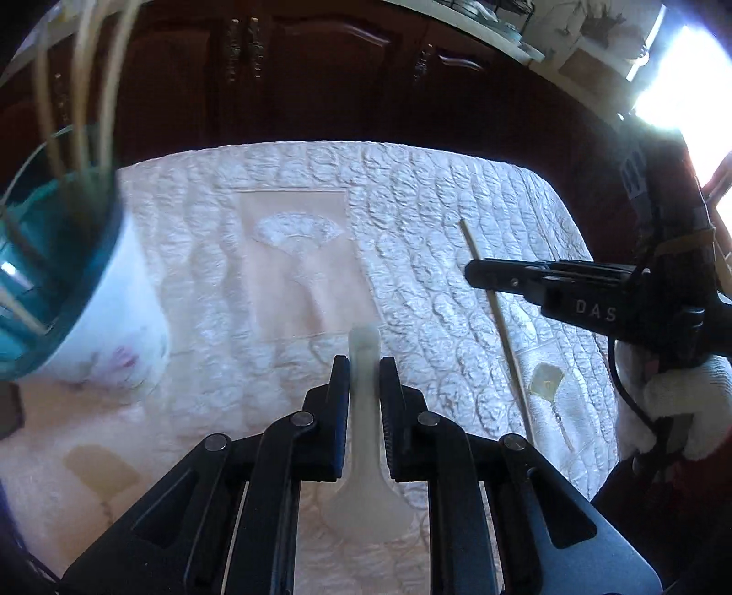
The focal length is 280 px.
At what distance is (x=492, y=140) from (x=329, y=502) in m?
1.046

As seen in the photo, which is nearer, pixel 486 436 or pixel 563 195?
pixel 486 436

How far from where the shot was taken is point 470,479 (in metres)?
0.054

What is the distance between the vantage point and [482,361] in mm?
221

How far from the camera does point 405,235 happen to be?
267mm

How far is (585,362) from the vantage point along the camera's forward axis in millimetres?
253

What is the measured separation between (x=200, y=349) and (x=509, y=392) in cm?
24.8

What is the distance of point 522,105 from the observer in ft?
1.989

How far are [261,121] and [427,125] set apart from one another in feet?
1.529

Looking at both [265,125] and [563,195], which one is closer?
[265,125]

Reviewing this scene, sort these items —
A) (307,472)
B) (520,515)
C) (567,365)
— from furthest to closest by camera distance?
1. (567,365)
2. (307,472)
3. (520,515)

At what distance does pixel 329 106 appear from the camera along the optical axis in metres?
0.550

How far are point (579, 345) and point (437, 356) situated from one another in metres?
0.209

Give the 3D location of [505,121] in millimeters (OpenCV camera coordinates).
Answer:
(462, -571, 687)

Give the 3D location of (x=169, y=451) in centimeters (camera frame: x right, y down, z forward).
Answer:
(-12.2, 9.6, 12.9)

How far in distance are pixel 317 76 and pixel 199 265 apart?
0.534m

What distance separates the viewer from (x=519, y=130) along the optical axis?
0.660m

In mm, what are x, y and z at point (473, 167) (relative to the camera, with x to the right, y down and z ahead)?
(140, -164, 306)

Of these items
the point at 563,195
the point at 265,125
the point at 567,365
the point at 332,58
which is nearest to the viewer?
the point at 567,365

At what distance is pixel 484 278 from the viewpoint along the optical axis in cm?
16.1

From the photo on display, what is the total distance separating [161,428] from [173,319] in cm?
7.9

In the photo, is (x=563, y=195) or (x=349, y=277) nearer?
(x=349, y=277)

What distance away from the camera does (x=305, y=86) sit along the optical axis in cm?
48.3
